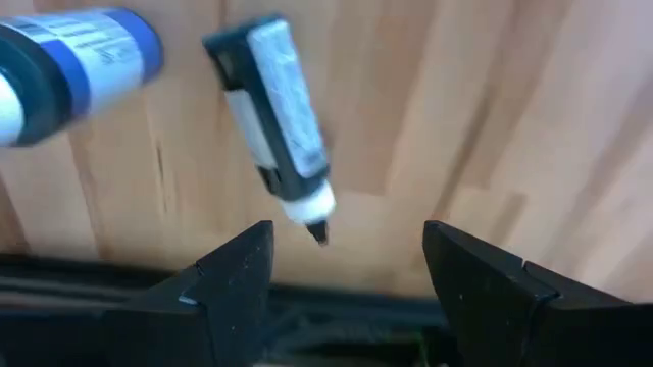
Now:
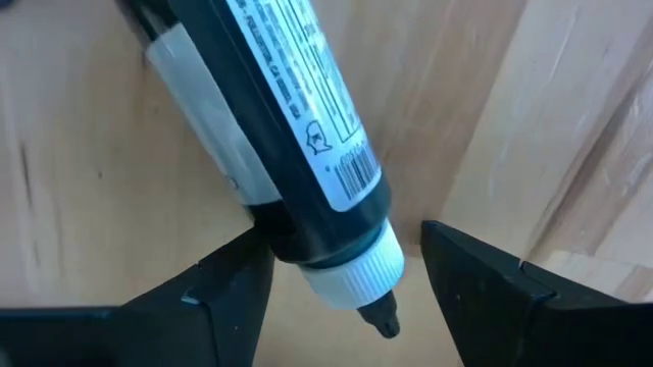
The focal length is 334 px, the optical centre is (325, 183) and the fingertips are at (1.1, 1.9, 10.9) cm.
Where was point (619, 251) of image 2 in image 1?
[502, 184]
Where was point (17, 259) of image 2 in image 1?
[155, 210]
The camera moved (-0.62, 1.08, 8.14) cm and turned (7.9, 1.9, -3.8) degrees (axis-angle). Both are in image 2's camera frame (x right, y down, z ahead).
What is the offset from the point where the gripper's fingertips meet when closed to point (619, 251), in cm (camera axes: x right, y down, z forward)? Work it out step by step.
Match in image 1: (502, 184)
Lens distortion: small
Without the rotation = (502, 184) rotated by (-7.9, -1.9, 3.8) degrees = (488, 241)
Shift in x = 488 - 619 = -131 px
Pixels from centre = 488 - 325 = 163 px
Depth = (focal length * move right - pixels from centre * move ahead) / shift = (334 * (-0.62) - 163 * 8.14) / (-131) = (-207.08 - 1326.82) / (-131) = -1533.9 / (-131) = 11.7 cm
Right of the camera ≈ 10.5 cm
Down from the camera ≈ 2.4 cm
Offset = (right, down, depth) - fingertips = (10.5, 2.4, 11.7) - (1.1, 1.9, 10.9) = (9.4, 0.5, 0.8) cm
Between the fingers? no
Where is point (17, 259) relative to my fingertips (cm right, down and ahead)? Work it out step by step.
Match in image 1: (155, 210)
Lens distortion: small
Without the rotation = (155, 210) rotated by (-7.9, -1.9, 3.8) degrees = (134, 246)
Shift in x = 134 - 17 = 117 px
Pixels from centre = 134 - 325 = -191 px
Depth = (focal length * move right - pixels from centre * move ahead) / shift = (334 * (-0.62) - (-191) * 8.14) / 117 = (-207.08 - (-1554.74)) / 117 = 1347.66 / 117 = 11.5 cm
Right of the camera = (x - centre x) * depth / focal length = (17 - 325) * 11.5 / 334 = -10.6 cm
Down from the camera = (y - centre y) * depth / focal length = (259 - 183) * 11.5 / 334 = 2.6 cm
Offset = (right, down, depth) - fingertips = (-10.6, 2.6, 11.5) - (1.1, 1.9, 10.9) = (-11.7, 0.7, 0.6) cm
Between the fingers? no
